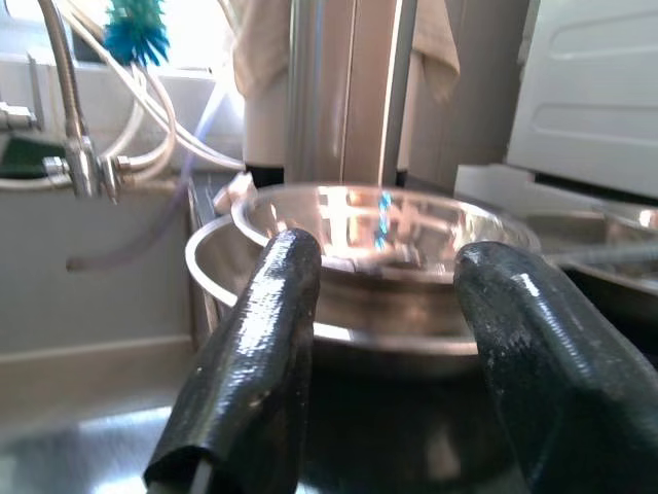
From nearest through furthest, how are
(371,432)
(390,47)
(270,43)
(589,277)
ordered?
(371,432) < (589,277) < (390,47) < (270,43)

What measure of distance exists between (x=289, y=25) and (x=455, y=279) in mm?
409

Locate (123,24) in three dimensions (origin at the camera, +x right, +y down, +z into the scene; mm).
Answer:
(-187, -198, 372)

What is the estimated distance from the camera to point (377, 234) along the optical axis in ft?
0.831

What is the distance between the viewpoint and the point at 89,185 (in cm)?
38.3

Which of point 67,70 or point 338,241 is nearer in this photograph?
point 338,241

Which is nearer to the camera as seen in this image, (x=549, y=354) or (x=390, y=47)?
(x=549, y=354)

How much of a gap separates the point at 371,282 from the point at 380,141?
0.258 meters

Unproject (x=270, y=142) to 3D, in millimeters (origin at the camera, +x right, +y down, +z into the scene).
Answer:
(-66, -112, 467)

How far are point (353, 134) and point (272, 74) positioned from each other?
12.7 centimetres

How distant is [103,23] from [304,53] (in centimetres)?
21.1

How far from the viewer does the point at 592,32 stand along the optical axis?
44.0 centimetres

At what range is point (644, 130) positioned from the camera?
402mm

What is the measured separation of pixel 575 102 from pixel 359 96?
27.1 cm

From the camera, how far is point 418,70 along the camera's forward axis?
498 mm

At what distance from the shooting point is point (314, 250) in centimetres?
9.4

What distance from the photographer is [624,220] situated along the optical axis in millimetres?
264

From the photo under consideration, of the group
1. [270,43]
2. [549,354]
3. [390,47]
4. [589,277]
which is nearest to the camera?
[549,354]

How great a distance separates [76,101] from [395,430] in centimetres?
39.4

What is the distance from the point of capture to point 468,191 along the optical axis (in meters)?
0.614

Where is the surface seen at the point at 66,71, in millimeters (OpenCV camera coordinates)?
(-234, -151, 363)

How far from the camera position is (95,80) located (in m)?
0.507

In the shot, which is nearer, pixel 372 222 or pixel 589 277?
pixel 589 277
